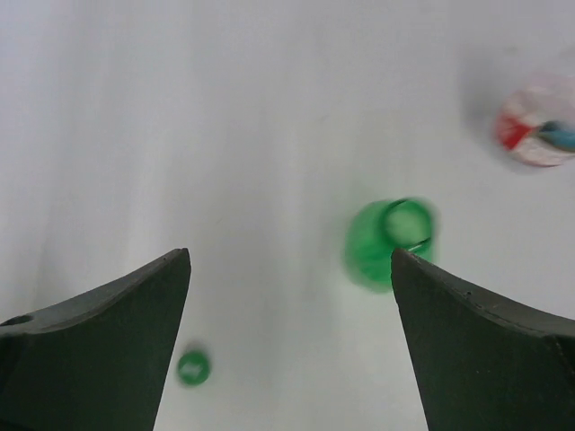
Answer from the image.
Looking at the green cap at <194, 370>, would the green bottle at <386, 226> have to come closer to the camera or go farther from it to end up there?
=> farther
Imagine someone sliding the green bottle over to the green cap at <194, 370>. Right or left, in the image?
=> left
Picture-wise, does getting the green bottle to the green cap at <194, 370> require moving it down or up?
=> down
